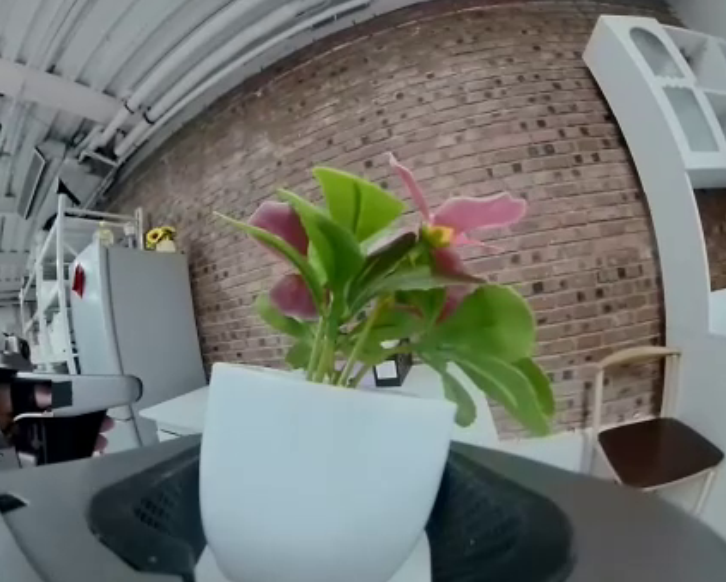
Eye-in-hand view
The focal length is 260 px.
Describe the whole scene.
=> A white pot holding a plant with green leaves and pink petals stands close to the camera. Behind it are a brick wall, a grey fridge with yellow flowers on top, and white shelving. A chair with a dark seat is on the right, and white pipes run along the ceiling.
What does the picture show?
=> A potted plant with pink petals is seen up close in a room with a brick wall.
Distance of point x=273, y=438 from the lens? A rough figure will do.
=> ~58 mm
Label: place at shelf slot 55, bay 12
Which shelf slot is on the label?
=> The label gives shelf slot 55.
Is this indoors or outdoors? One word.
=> Indoors
